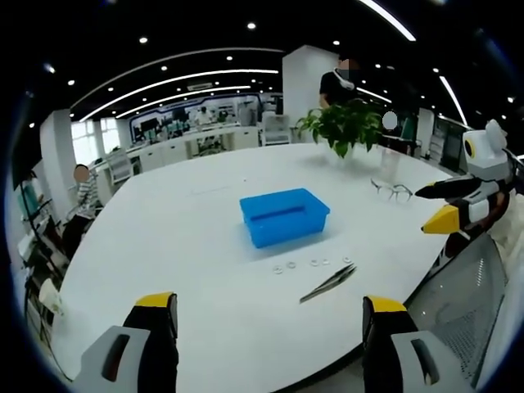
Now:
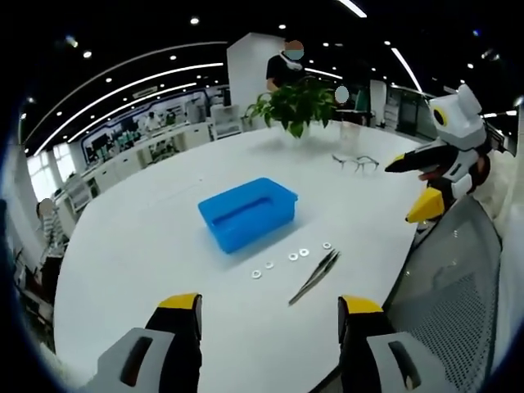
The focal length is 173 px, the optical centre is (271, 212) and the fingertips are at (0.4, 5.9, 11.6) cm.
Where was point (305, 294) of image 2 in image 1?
[316, 297]
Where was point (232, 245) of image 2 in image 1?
[262, 241]
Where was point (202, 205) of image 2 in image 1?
[244, 201]
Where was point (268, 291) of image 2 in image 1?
[285, 287]
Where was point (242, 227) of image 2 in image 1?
[276, 227]
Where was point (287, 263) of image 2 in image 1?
[308, 266]
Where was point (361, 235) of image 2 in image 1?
[380, 257]
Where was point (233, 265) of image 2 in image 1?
[260, 259]
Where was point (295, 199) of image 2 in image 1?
[327, 212]
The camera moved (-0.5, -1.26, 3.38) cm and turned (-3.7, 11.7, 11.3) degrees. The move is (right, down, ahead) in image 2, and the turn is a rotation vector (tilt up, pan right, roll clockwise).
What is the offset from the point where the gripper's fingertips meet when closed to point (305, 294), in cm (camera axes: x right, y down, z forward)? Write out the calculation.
In image 1: (316, 297)
Lens distortion: noticeable, but triangulation still works here
Without the rotation = (316, 297) rotated by (3.7, -11.7, -11.3) degrees = (293, 274)
Shift in y = 274 - 294 = -20 px
Pixels from centre = 274 - 212 = 62 px
Depth = (focal length * move down - pixels from centre * move ahead) / shift = (173 * (-1.26) - 62 * 3.38) / (-20) = (-217.98 - 209.56) / (-20) = -427.54 / (-20) = 21.4 cm
Right of the camera ≈ 4.7 cm
Down from the camera ≈ 11.3 cm
From the fingertips = (right, down, depth) - fingertips = (4.7, 11.3, 21.4) - (0.4, 5.9, 11.6) = (4.3, 5.4, 9.8) cm
Would closing now pinch that exact spot? no
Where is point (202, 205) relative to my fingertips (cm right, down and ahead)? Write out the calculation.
In image 1: (244, 201)
Lens distortion: small
Without the rotation = (244, 201) rotated by (3.7, -11.7, -11.3) degrees = (203, 198)
Shift in y = 198 - 205 = -7 px, too small to triangulate
Depth by eye ≈ 32.8 cm
Right of the camera ≈ -13.8 cm
Down from the camera ≈ -1.4 cm
From the fingertips = (right, down, depth) - fingertips = (-13.8, -1.4, 32.8) - (0.4, 5.9, 11.6) = (-14.2, -7.3, 21.2) cm
Would closing now pinch that exact spot? no
